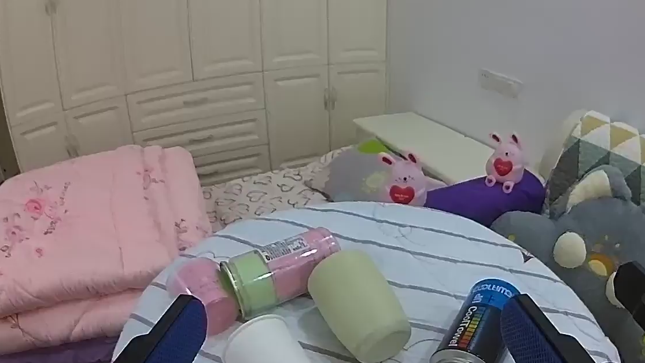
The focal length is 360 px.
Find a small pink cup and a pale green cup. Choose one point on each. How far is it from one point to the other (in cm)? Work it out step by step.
Small pink cup: at (196, 277), depth: about 34.6 cm
Pale green cup: at (354, 298), depth: about 32.7 cm
Offset across the image: about 16.7 cm
Depth offset = 34.6 - 32.7 = 1.9 cm
Straight-line distance = sqrt(offset across the image^2 + depth offset^2) = sqrt(16.7^2 + 1.9^2) = 16.8 cm
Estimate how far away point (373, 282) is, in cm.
34.2
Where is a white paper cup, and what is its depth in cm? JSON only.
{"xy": [264, 355], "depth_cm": 26.5}
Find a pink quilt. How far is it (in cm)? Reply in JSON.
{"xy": [65, 246], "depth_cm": 69.8}
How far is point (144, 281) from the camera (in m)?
0.71
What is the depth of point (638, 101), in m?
0.81
